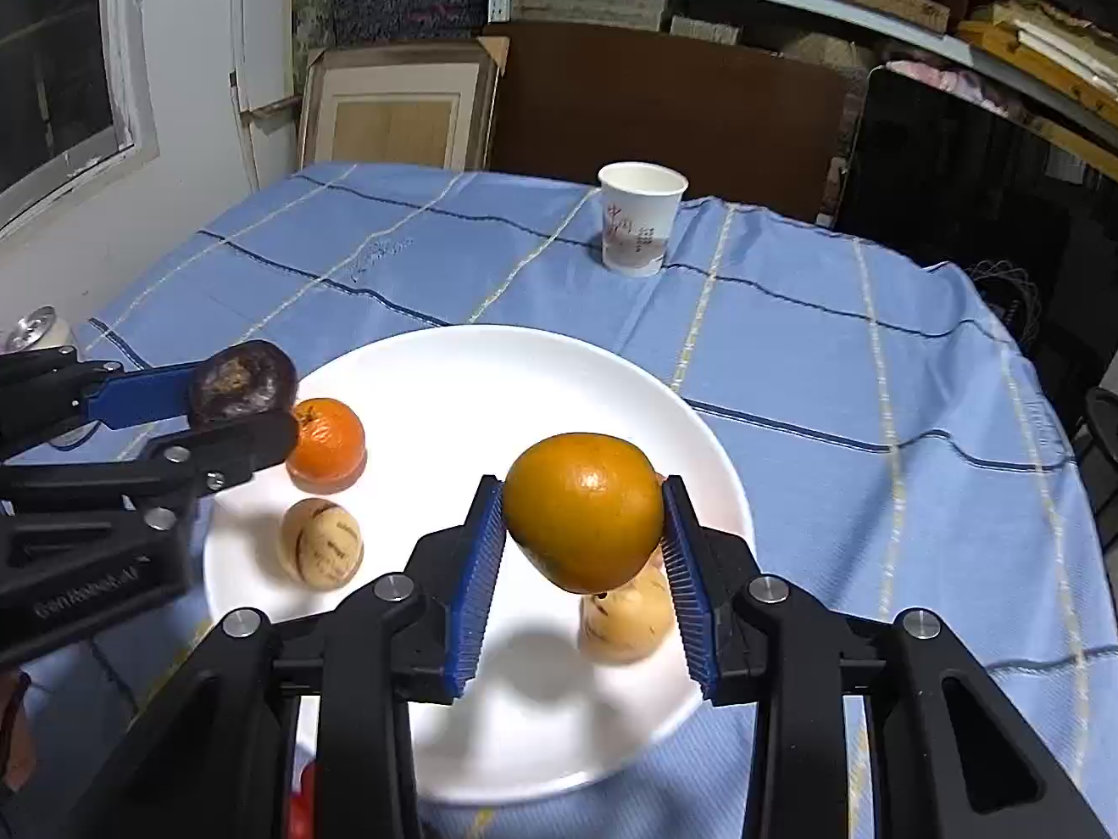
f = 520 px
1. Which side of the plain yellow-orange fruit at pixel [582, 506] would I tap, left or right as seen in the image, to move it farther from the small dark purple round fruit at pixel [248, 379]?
left
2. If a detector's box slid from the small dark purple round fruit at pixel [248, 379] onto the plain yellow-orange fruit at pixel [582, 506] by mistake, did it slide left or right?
right
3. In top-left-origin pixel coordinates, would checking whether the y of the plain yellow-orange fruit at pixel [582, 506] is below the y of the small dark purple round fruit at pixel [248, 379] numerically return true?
no
